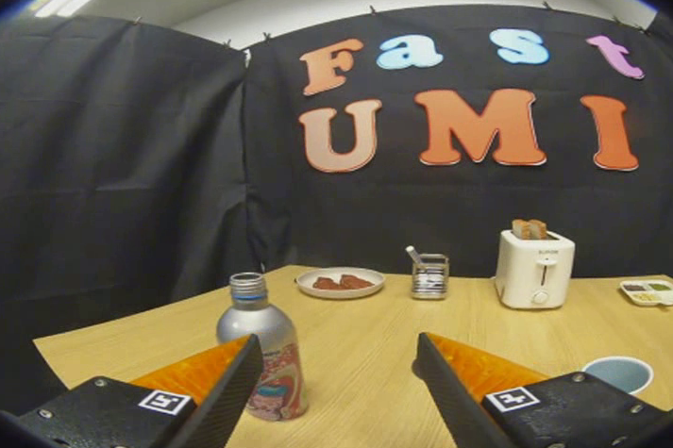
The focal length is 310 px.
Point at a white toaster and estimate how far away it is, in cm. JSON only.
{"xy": [533, 273], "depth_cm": 48.5}
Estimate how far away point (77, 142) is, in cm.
75.2
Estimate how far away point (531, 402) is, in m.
0.064
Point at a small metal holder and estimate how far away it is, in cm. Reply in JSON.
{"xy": [429, 273], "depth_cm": 63.7}
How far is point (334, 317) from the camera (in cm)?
56.4
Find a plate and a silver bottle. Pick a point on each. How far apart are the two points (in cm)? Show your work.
Plate: pixel (348, 271), depth: about 86.7 cm
Silver bottle: pixel (252, 316), depth: about 24.0 cm
Offset in the image plane: about 12.6 cm
Depth offset = 86.7 - 24.0 = 62.7 cm
Distance = sqrt(offset in the image plane^2 + depth offset^2) = sqrt(12.6^2 + 62.7^2) = 64.0 cm
